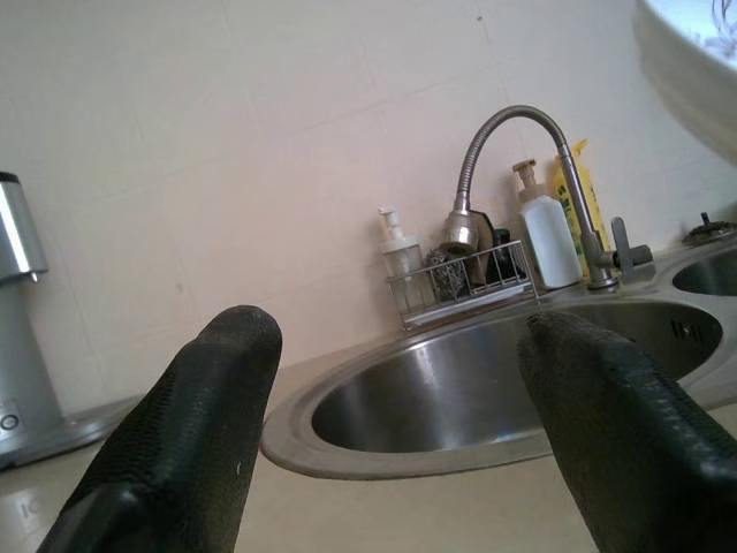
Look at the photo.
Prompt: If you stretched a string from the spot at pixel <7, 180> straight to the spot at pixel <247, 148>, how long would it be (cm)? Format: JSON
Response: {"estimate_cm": 35.1}

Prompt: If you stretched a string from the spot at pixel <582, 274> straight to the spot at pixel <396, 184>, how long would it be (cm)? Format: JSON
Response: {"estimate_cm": 30.6}

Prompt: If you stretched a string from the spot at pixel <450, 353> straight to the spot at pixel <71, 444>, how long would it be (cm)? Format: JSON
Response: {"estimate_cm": 50.2}

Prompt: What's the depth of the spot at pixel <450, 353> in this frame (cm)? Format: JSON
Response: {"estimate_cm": 63.6}

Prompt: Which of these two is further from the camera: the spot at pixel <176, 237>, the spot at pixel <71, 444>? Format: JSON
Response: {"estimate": "spot at pixel <176, 237>"}

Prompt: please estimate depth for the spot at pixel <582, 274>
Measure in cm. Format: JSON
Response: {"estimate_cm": 66.6}

